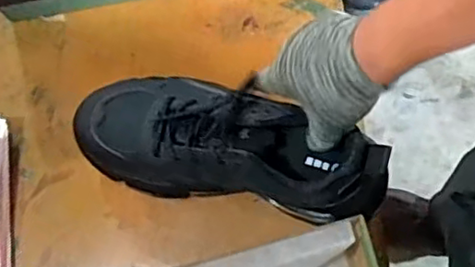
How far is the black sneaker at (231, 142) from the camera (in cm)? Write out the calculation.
Opposite edges: (72, 121), (388, 173)
Actual size parallel to the image plane ≈ 30.2 cm
Apparent size = √((388 - 72)² + (173 - 121)²) = 320 px
Focal length ≈ 630 px
Distance = focal length · actual size / apparent size = 630 · 30.2 / 320 = 59.5 cm
